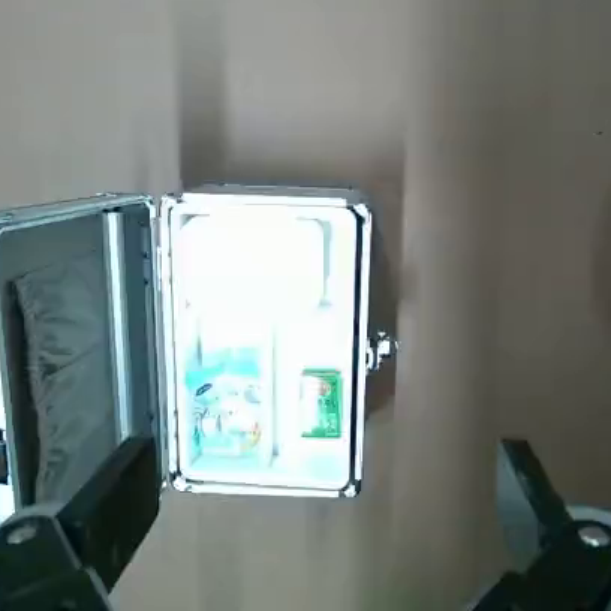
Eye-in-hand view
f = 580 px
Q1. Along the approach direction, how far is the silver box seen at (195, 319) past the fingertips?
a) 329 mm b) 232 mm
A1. a

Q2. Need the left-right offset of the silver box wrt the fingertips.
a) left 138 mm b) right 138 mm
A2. a

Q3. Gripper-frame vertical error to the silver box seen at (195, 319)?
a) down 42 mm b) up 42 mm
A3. a

